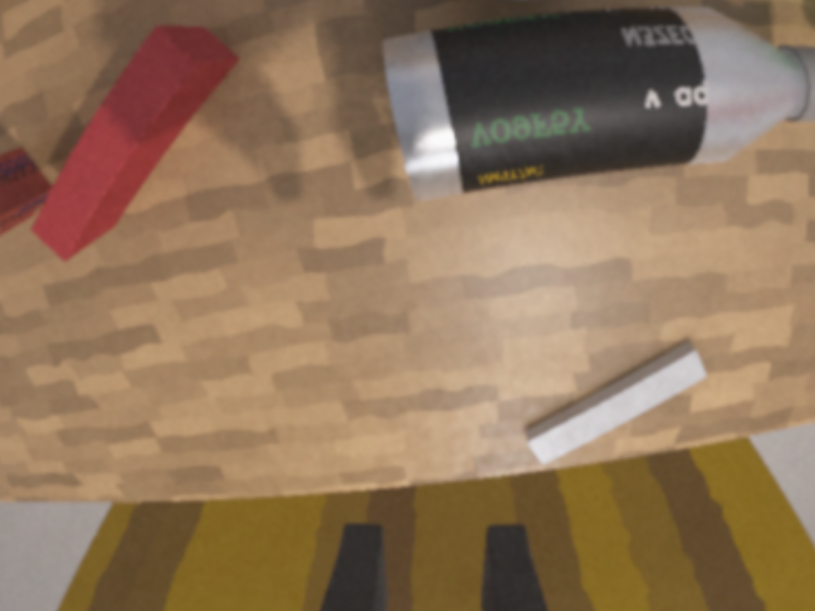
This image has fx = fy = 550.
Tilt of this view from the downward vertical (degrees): 26
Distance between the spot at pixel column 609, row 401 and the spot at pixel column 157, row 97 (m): 0.23
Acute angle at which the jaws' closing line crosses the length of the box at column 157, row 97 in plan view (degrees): 43
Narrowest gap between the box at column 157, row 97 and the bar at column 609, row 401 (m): 0.21
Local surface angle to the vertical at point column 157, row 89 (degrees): 89
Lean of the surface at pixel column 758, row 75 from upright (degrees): 62
